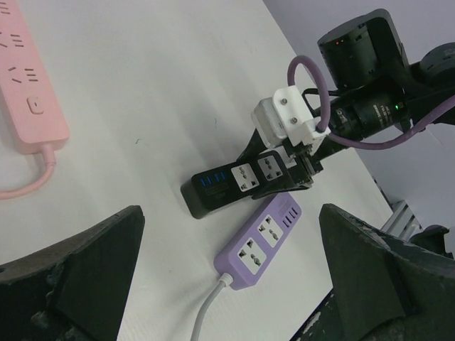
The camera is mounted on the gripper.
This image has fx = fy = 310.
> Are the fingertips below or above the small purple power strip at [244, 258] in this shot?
above
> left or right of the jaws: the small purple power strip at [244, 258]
right
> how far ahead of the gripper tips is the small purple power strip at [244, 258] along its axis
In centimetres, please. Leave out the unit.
6.8
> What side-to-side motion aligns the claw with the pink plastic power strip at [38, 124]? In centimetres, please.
18.2 left
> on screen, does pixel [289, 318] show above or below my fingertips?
below
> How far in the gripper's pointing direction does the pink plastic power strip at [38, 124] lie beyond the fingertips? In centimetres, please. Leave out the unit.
13.7
